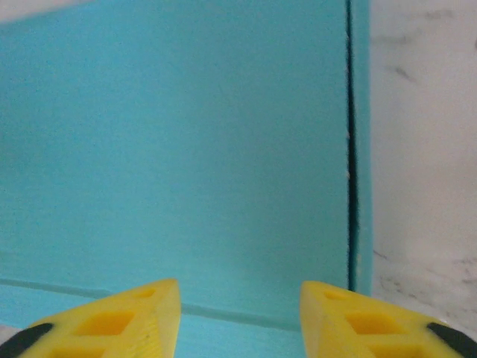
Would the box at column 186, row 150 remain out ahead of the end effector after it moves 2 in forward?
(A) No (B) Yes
(B)
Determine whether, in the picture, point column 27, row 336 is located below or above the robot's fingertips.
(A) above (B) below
(B)
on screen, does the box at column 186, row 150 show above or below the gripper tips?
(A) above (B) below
(A)
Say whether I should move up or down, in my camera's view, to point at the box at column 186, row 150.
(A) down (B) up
(B)
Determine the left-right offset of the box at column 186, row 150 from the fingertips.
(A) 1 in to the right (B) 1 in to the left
(B)
